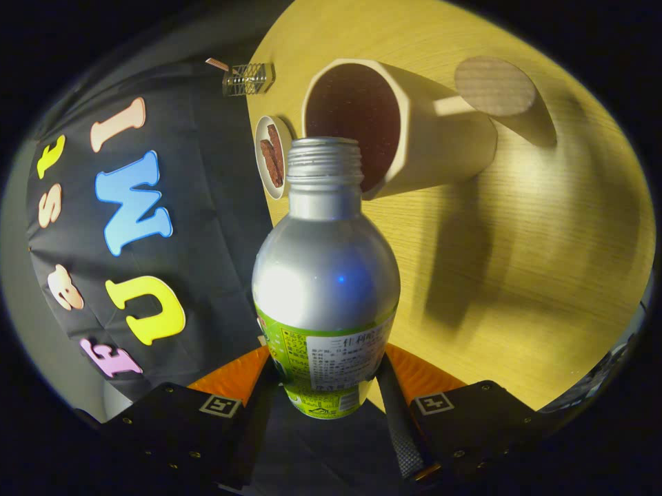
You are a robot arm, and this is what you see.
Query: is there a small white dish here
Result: yes
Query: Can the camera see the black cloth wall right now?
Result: yes
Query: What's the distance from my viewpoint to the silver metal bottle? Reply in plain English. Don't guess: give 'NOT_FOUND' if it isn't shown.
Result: Somewhere near 73 mm.
